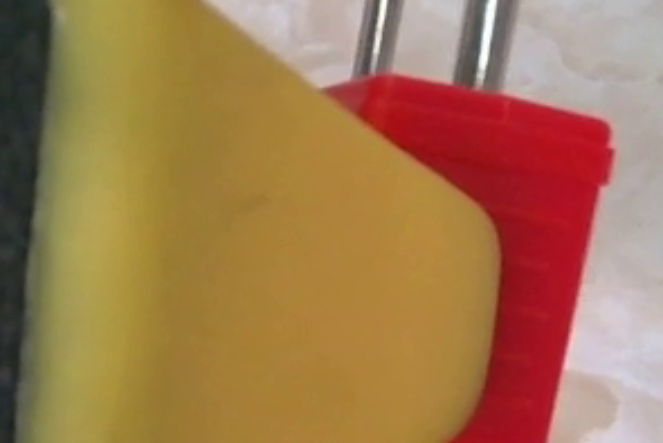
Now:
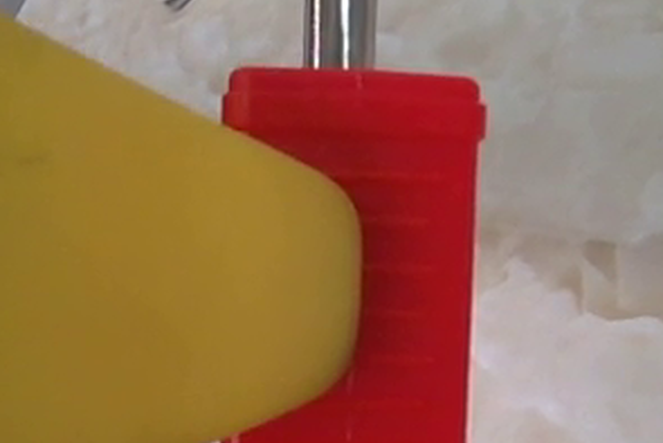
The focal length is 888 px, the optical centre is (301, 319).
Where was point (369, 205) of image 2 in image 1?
moved
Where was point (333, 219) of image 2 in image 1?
moved
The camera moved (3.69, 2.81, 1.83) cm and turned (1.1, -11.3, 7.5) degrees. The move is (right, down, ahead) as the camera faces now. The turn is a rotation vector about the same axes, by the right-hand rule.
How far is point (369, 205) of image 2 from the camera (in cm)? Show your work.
Match in image 1: it moved, so can't triangulate
Depth ≈ 7.1 cm
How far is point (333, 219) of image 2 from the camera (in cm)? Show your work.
Match in image 1: it moved, so can't triangulate
Depth ≈ 6.5 cm
